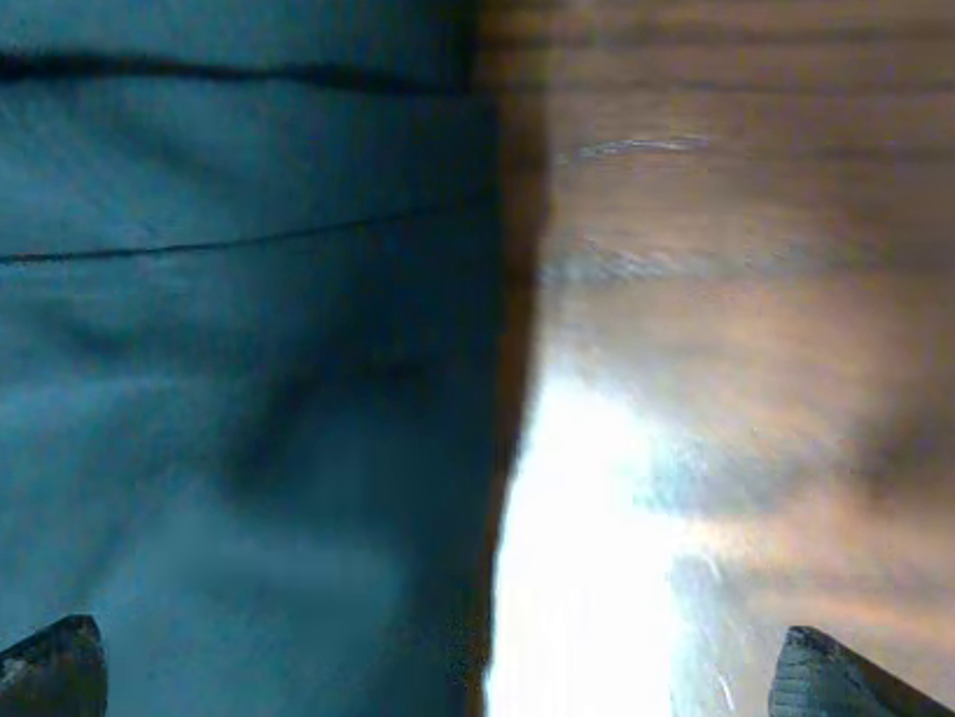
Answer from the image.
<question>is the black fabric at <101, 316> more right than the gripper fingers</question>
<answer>No</answer>
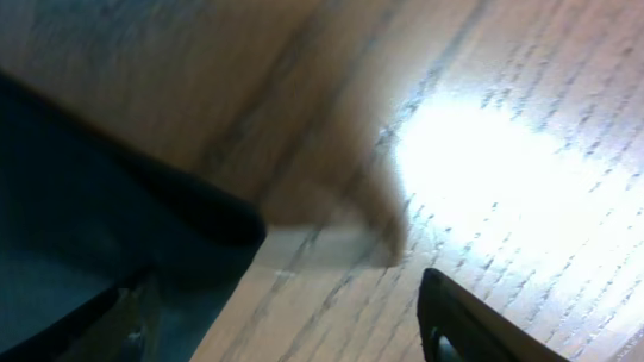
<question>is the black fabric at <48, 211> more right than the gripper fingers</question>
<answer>No</answer>
